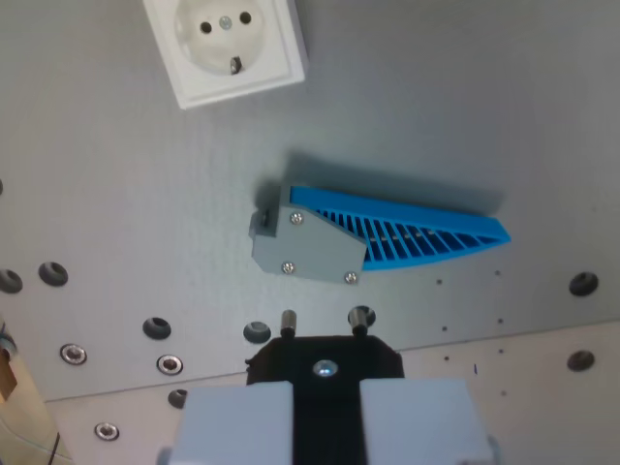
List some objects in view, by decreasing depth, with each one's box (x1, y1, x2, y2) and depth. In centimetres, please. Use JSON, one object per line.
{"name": "blue gray fin gripper finger", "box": [253, 186, 511, 284], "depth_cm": 31.6}
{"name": "white power socket", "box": [143, 0, 307, 108], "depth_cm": 28.0}

